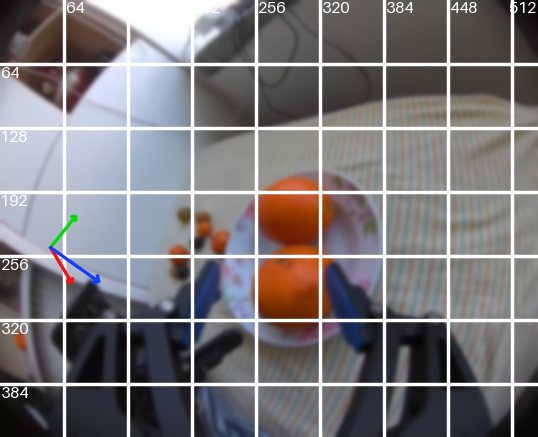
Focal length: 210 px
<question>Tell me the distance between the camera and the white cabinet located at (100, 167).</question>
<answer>approx. 36.4 centimeters</answer>
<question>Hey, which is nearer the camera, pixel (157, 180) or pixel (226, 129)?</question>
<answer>pixel (157, 180)</answer>
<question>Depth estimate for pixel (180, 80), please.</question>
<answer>approx. 47.6 centimeters</answer>
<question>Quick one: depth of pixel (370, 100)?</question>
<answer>approx. 39.8 centimeters</answer>
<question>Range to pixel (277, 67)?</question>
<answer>approx. 39.6 centimeters</answer>
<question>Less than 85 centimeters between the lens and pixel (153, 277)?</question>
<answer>yes</answer>
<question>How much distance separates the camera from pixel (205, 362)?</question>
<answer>approx. 11.2 centimeters</answer>
